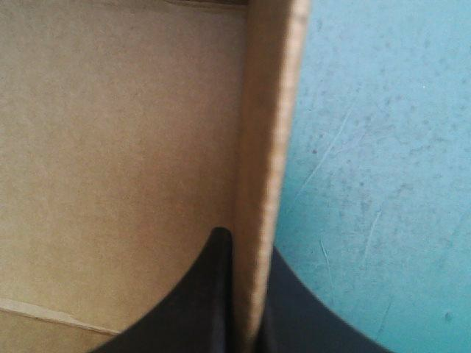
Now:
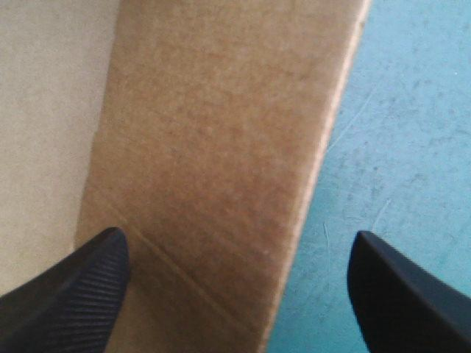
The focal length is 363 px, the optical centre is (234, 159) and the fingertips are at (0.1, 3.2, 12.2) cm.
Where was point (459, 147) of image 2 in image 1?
[439, 154]
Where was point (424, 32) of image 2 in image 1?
[388, 54]
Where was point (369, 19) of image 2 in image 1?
[335, 49]
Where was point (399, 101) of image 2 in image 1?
[374, 119]
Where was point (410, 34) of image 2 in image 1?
[375, 57]
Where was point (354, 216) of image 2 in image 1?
[348, 231]
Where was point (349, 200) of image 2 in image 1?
[341, 217]
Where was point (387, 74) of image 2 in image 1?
[359, 96]
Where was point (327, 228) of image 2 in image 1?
[323, 245]
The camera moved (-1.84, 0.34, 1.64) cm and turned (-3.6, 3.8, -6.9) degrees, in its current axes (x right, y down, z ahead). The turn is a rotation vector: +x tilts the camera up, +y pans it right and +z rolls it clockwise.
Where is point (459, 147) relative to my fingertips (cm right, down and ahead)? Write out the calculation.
In image 1: (439, 154)
Lens distortion: small
With the camera's turn undone = (439, 154) rotated by (3.6, -3.8, 6.9) degrees = (409, 154)
Disparity in x = 409 - 459 = -50 px
Pixels from centre = 409 - 234 = 175 px
Depth = (focal length × move right - pixels from centre × move ahead) / disparity = (363 × (-1.84) - 175 × 1.64) / (-50) = (-667.92 - 287) / (-50) = -954.92 / (-50) = 19.1 cm
Right of the camera = (x - centre x) × depth / focal length = (459 - 234) × 19.1 / 363 = 11.8 cm
Down from the camera = (y - centre y) × depth / focal length = (147 - 159) × 19.1 / 363 = -0.6 cm
From the fingertips = (right, down, depth) - fingertips = (11.8, -0.6, 19.1) - (0.1, 3.2, 12.2) = (11.7, -3.8, 6.9) cm
Is that point where the fingertips would close? no
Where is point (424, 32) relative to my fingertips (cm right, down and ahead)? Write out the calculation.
In image 1: (388, 54)
Lens distortion: small
With the camera's turn undone = (388, 54) rotated by (3.6, -3.8, 6.9) degrees = (376, 50)
Disparity in x = 376 - 424 = -48 px
Pixels from centre = 376 - 234 = 142 px
Depth = (focal length × move right - pixels from centre × move ahead) / disparity = (363 × (-1.84) - 142 × 1.64) / (-48) = (-667.92 - 232.88) / (-48) = -900.8 / (-48) = 18.8 cm
Right of the camera ≈ 9.7 cm
Down from the camera ≈ -6.5 cm
From the fingertips = (right, down, depth) - fingertips = (9.7, -6.5, 18.8) - (0.1, 3.2, 12.2) = (9.6, -9.7, 6.6) cm
Is that point where the fingertips would close? no
